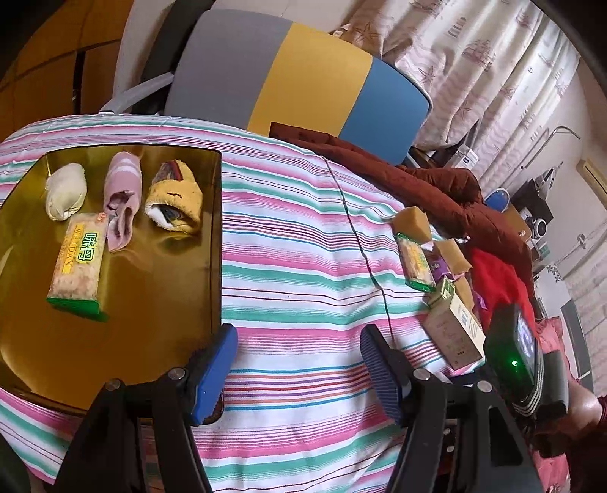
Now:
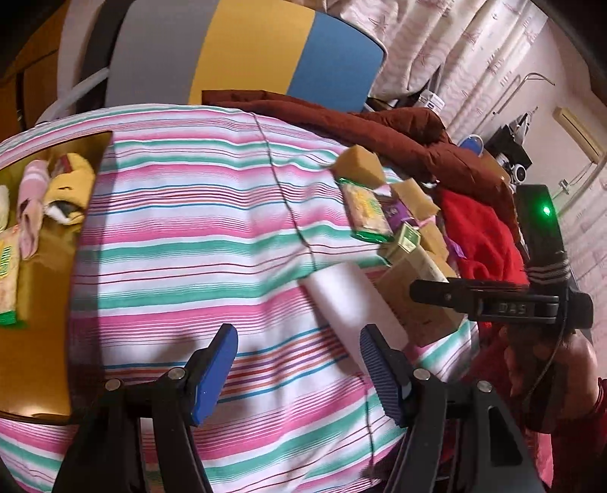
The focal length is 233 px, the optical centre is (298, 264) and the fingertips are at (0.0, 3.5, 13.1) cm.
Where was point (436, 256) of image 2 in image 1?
[466, 305]
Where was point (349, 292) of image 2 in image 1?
[406, 329]
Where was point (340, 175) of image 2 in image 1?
[398, 230]
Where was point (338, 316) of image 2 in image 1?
[401, 348]
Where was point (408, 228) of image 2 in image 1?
[447, 281]
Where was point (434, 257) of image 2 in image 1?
[465, 305]
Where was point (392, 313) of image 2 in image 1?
[434, 347]
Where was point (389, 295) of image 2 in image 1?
[432, 333]
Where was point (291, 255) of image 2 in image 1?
[368, 295]
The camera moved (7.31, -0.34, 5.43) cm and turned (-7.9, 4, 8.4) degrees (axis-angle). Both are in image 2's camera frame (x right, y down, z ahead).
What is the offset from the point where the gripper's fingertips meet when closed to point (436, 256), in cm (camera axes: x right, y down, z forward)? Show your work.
Same point in image 1: (466, 305)
Lens distortion: too large to triangulate
Estimated depth ≈ 28.8 cm
Right of the camera ≈ 19.6 cm
Down from the camera ≈ -1.1 cm
From the fingertips = (right, down, depth) − fingertips = (19.6, -1.1, 28.8) − (0.0, 3.5, 13.1) = (19.6, -4.6, 15.7) cm
Between the fingers? no
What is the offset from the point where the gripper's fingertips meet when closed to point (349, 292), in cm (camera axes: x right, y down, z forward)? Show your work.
Same point in image 1: (406, 329)
Lens distortion: too large to triangulate
Estimated depth ≈ 19.7 cm
Right of the camera = (x − centre x) × depth / focal length = (349 − 298) × 19.7 / 233 = 4.3 cm
Down from the camera = (y − centre y) × depth / focal length = (292 − 264) × 19.7 / 233 = 2.4 cm
From the fingertips = (right, down, depth) − fingertips = (4.3, 2.4, 19.7) − (0.0, 3.5, 13.1) = (4.3, -1.1, 6.6) cm
Between the fingers? no
